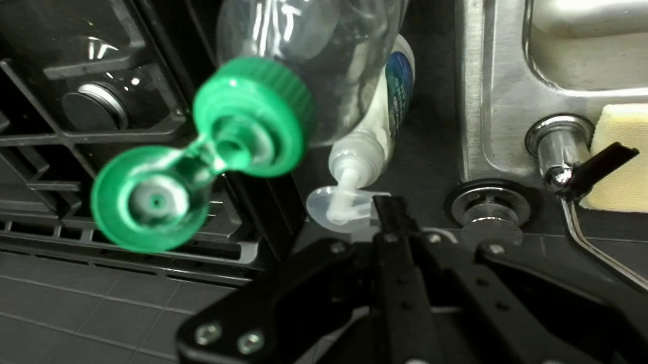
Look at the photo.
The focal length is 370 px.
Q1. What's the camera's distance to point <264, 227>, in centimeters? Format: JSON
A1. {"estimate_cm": 37.8}

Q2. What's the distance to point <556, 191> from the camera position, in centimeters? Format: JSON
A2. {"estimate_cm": 26.2}

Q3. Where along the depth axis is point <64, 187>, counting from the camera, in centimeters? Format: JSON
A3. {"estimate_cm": 38.6}

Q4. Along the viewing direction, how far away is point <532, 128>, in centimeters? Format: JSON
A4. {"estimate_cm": 29.9}

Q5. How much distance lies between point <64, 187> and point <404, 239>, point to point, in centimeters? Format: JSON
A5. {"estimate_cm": 39.5}

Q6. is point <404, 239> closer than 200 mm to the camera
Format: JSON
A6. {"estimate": true}

